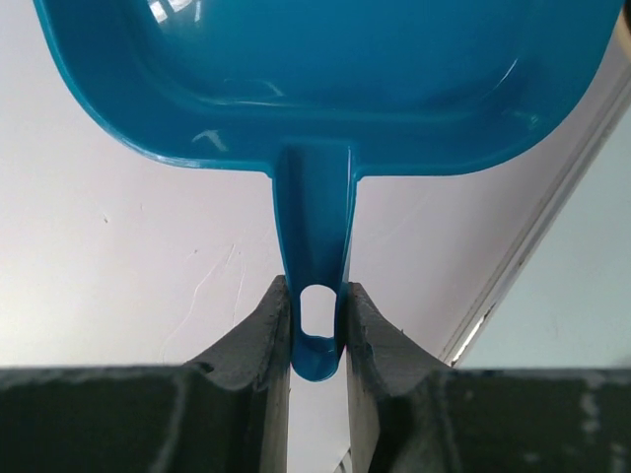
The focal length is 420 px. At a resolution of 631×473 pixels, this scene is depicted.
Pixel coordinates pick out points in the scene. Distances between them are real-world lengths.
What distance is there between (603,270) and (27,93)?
572mm

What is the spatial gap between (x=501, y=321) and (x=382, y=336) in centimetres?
47.8

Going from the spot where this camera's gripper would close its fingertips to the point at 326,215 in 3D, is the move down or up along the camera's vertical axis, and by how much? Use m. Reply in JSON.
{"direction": "up", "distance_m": 0.024}

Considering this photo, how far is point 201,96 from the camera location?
0.112 m

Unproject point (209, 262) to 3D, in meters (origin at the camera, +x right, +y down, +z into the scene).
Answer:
(-0.120, 0.030, 0.486)

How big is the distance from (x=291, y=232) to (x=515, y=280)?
18.84 inches

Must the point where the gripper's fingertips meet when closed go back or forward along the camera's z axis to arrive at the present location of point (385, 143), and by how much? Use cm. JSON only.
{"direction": "back", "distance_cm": 4.8}

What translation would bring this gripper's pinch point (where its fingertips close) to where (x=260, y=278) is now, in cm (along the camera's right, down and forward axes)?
(-6.9, 3.2, 36.0)

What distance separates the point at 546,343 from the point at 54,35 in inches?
19.57

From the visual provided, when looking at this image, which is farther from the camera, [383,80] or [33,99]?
[33,99]

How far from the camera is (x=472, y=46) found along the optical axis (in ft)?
0.336

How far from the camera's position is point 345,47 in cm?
10.5

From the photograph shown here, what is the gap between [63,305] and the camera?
463 millimetres

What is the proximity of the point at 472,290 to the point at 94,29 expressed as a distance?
1.912 feet

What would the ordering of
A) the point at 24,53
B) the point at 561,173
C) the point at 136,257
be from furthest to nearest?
1. the point at 561,173
2. the point at 136,257
3. the point at 24,53

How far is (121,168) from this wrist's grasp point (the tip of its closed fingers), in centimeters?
34.5

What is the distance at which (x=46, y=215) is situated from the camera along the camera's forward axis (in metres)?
0.422

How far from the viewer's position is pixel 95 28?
3.85 inches

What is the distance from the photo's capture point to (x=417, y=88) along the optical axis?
107 millimetres

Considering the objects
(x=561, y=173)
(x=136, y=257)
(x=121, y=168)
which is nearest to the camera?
(x=121, y=168)

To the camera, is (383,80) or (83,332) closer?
(383,80)

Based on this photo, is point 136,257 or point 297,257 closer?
point 297,257

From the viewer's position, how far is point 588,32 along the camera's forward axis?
8.3 centimetres

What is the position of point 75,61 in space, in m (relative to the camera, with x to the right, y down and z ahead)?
(-0.052, -0.038, 0.092)

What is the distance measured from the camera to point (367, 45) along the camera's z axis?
0.344ft

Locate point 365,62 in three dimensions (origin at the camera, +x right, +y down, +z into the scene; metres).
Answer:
(0.013, -0.044, 0.106)

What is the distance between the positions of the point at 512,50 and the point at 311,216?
64mm
